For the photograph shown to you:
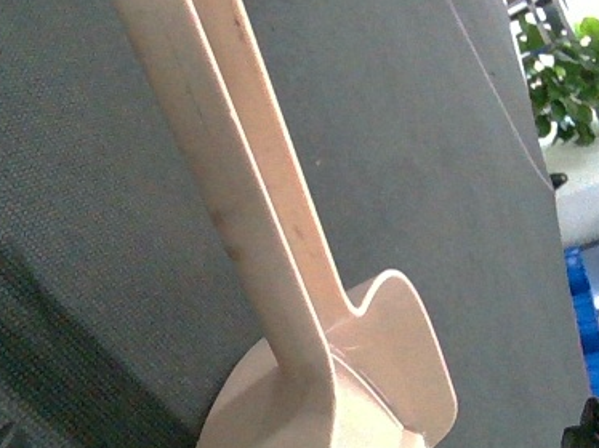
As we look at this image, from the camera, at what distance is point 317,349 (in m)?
0.169

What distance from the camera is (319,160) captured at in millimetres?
419

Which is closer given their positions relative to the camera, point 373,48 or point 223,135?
point 223,135

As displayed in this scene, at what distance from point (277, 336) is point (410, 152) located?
1.530 feet

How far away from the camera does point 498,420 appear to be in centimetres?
53.0

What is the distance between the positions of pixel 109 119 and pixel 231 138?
127 millimetres

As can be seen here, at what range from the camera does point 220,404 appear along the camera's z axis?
21.9 centimetres

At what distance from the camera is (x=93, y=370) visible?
0.643ft

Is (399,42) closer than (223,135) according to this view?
No

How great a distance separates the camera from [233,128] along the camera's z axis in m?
0.140

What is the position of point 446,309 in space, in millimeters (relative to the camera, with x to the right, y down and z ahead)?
(117, 69, 524)

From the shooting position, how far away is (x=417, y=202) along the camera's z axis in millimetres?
567

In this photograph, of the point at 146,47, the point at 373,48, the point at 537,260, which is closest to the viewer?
the point at 146,47

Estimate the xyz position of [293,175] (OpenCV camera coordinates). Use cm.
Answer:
(-0.2, -1.3, 17.6)

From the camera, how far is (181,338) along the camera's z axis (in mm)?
236

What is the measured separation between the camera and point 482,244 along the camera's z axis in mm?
714

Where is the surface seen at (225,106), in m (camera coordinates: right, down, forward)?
(-0.016, -0.025, 0.137)

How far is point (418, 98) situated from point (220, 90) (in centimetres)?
61.4

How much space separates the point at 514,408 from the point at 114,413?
474mm

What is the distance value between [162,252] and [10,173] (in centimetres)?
6.6

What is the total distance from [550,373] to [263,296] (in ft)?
2.239

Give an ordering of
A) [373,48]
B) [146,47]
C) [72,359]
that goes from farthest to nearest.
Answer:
1. [373,48]
2. [72,359]
3. [146,47]

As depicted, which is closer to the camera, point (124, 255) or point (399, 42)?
point (124, 255)
